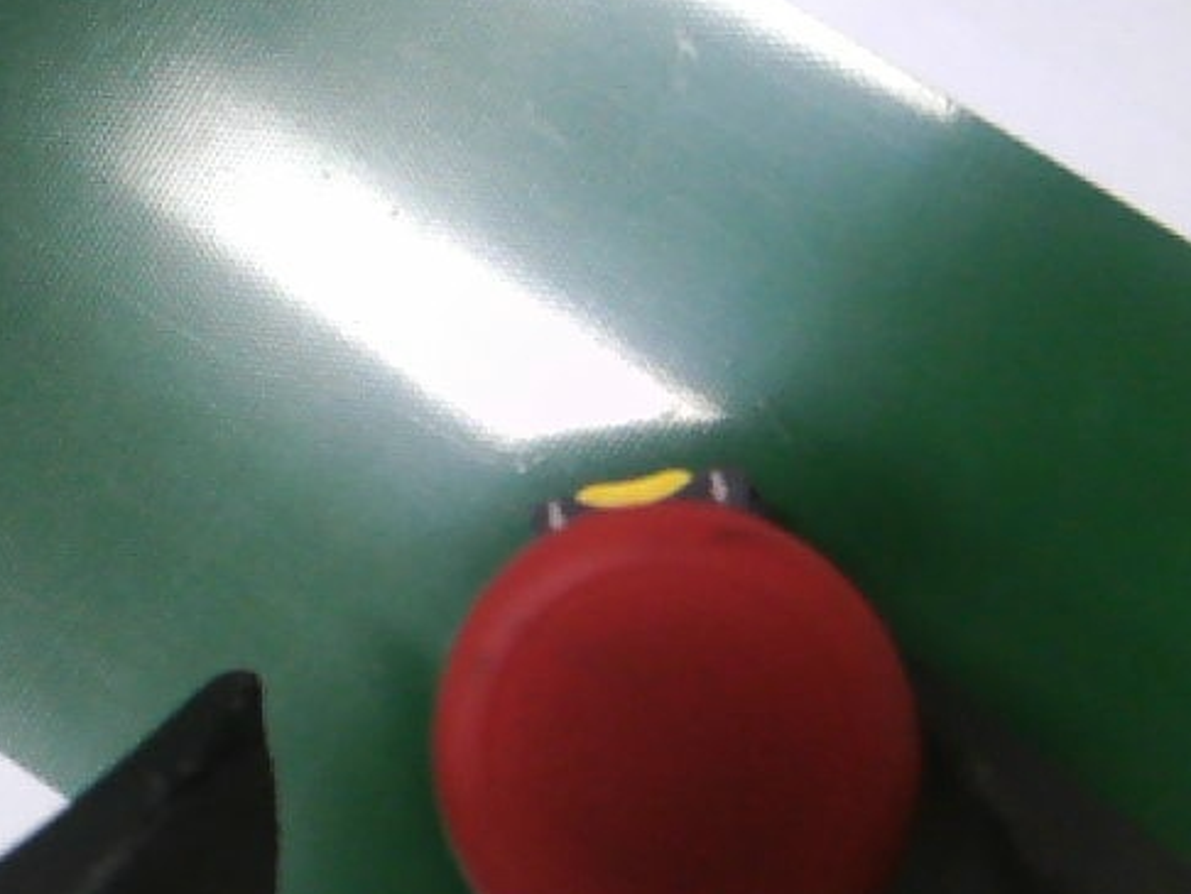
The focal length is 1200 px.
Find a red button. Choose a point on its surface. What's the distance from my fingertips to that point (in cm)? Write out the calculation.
Where the fingertips would meet: at (591, 760), depth ~ 11.7 cm
Red button: at (680, 753), depth ~ 9.7 cm
Ahead = object depth - fingertip depth = 9.7 - 11.7 = -2.0 cm
Right of the fingertips ~ 0.7 cm
Down from the fingertips ~ -0.6 cm
Straight-line distance = sqrt(ahead**2 + right**2 + down**2) = sqrt((-2.0)**2 + 0.7**2 + (-0.6)**2) = 2.2 cm
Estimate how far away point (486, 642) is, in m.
0.10
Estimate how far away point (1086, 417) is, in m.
0.16
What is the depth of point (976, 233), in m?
0.17
